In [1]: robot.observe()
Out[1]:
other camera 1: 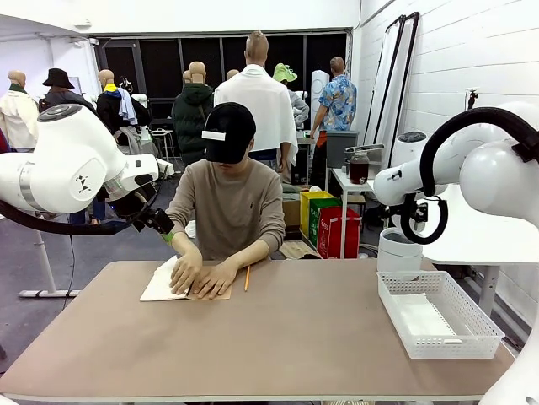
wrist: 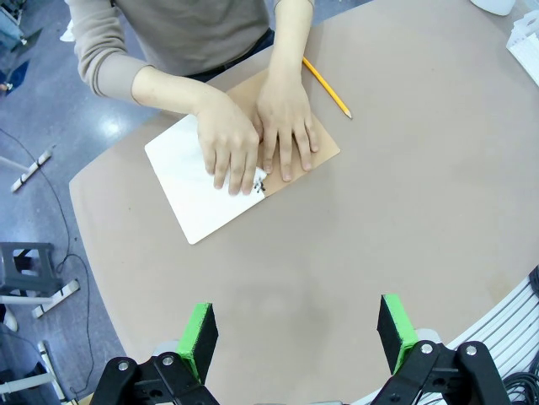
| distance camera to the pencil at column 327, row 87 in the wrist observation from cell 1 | 19 inches |
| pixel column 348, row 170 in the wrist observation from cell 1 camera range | 18 inches |
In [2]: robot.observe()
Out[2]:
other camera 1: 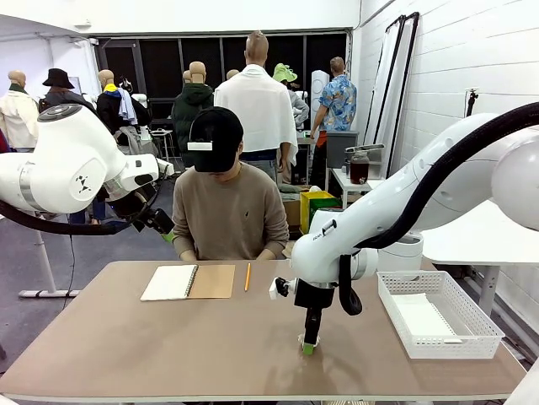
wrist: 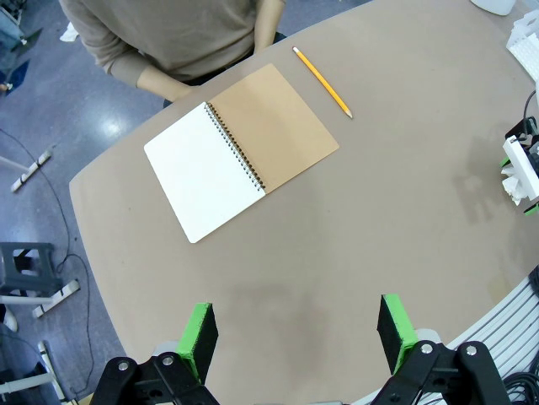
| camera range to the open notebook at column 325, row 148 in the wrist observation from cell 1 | 18 inches |
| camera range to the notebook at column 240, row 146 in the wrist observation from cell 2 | 19 inches |
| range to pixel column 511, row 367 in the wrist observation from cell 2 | 17 inches |
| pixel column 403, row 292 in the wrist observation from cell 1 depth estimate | 16 inches |
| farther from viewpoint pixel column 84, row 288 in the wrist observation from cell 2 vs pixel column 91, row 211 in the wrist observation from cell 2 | pixel column 84, row 288 in the wrist observation from cell 2 |
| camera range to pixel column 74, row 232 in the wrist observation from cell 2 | 61 inches |
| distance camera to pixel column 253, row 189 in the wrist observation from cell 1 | 18 inches |
